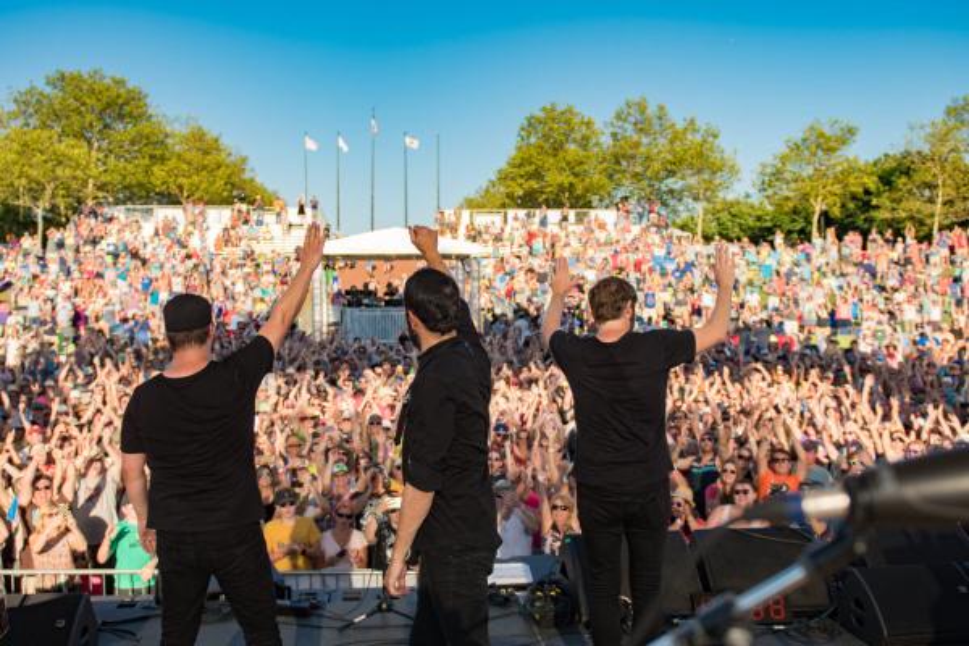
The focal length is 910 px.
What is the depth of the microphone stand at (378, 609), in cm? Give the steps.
Edges: (338, 627), (413, 616)
Actual size ≈ 35.5 cm
Size in the image = √((413 - 338)² + (627 - 616)²) = 76 px
Distance = focal length × actual size / size in the image = 910 × 35.5 / 76 = 425.1 cm
